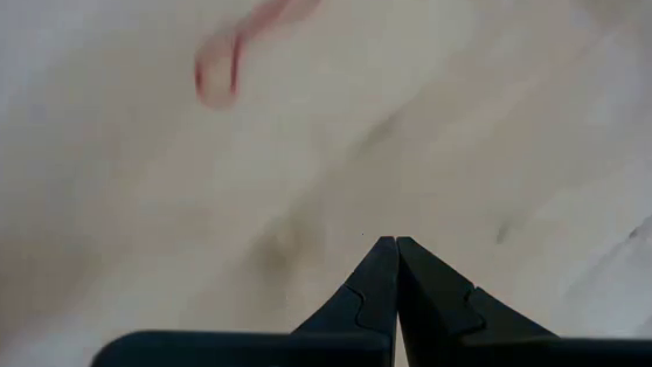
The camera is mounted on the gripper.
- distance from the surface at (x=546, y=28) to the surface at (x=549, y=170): 8 cm.
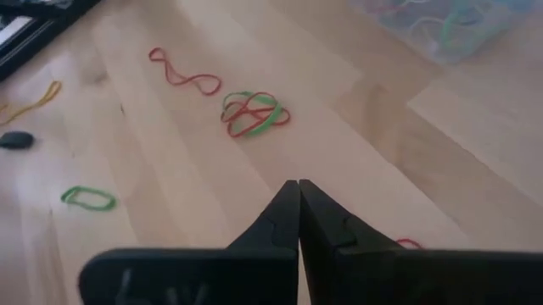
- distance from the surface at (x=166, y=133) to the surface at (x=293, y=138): 16 cm.
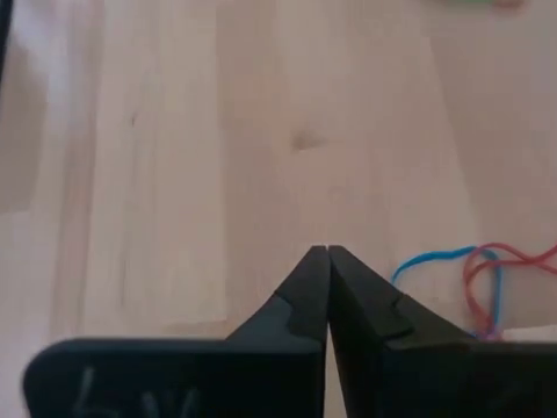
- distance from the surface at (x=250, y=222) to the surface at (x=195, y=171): 5 cm.
